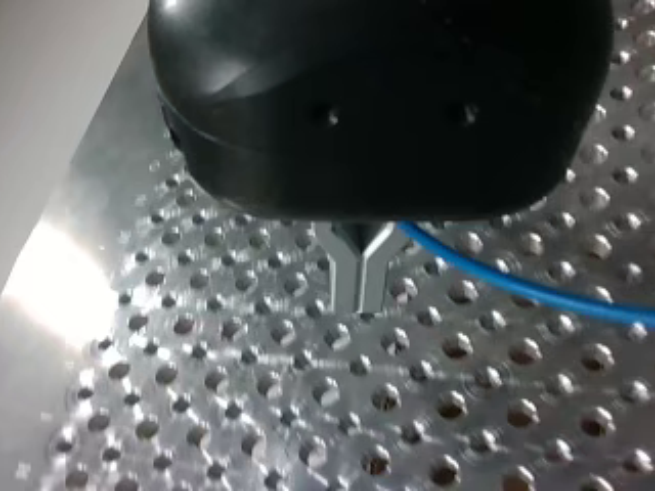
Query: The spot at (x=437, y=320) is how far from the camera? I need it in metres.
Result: Approximately 0.210 metres
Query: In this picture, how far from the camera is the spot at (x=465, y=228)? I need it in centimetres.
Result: Approximately 22.4 centimetres
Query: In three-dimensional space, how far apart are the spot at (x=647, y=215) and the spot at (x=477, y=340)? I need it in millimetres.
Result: Approximately 71 millimetres
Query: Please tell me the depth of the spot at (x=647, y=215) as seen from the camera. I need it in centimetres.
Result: Approximately 21.0 centimetres
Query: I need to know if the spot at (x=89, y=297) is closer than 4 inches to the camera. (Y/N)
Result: N
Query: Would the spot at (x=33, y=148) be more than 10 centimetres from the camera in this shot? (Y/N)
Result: Y
